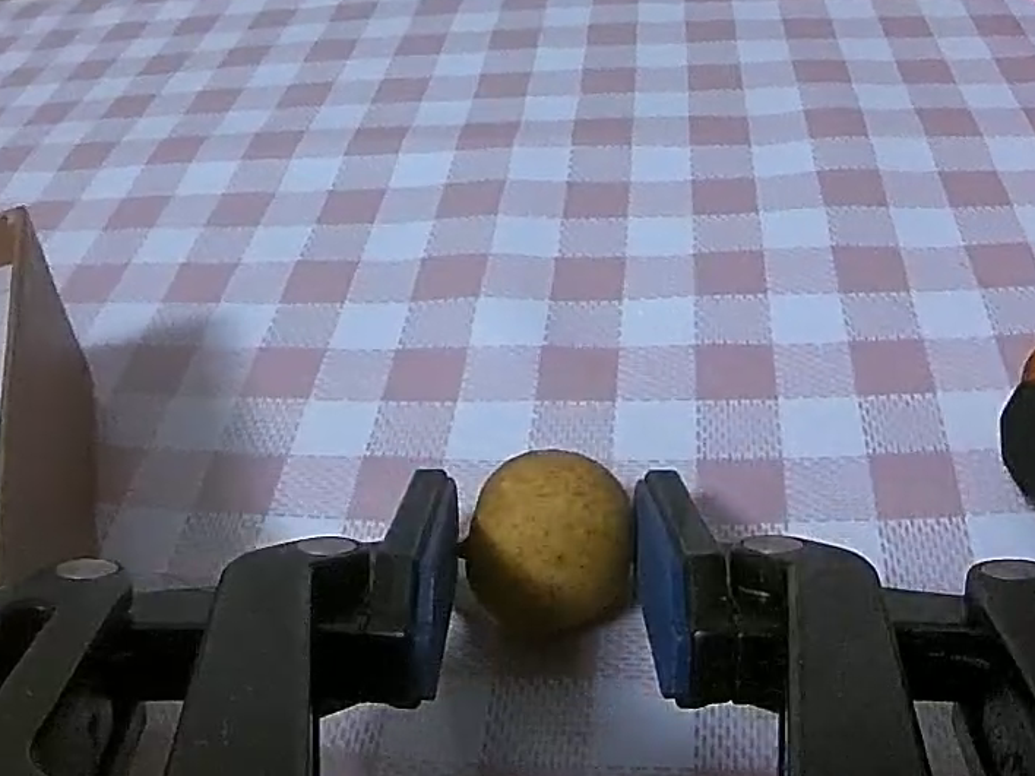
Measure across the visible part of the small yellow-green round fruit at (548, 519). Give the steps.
True size ≈ 2.6 cm
Endpoints: (548, 450), (548, 636)
Apparent size = 636 - 450 = 186 px
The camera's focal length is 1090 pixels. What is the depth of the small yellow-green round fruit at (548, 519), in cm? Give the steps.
Depth = focal length * true size / apparent size = 1090 * 2.6 / 186 = 15.2 cm
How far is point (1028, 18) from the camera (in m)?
0.31
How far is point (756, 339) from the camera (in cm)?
20.9
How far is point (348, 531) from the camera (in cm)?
18.0
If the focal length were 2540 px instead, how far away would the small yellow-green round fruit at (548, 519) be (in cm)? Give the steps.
Depth = focal length * true size / apparent size = 2540 * 2.6 / 186 = 35.5 cm
